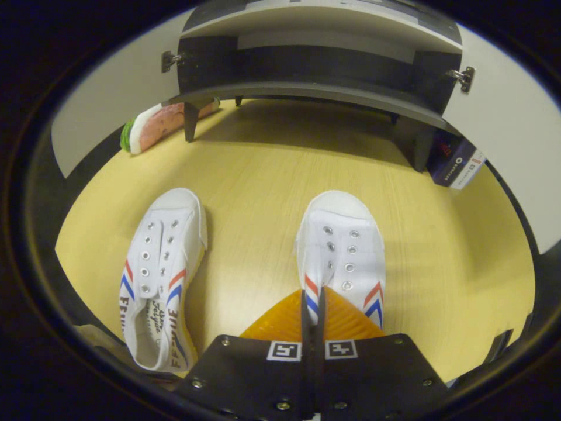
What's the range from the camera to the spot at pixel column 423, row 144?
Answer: 0.216 meters
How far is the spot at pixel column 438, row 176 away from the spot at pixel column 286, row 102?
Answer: 0.445 meters
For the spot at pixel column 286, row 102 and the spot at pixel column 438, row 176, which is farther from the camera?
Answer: the spot at pixel column 286, row 102
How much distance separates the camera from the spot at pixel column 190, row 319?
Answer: 0.131 meters
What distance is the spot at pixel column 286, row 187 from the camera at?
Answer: 0.227 meters
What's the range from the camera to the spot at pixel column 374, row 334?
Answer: 0.068 meters
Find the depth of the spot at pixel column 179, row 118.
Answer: 0.349 meters
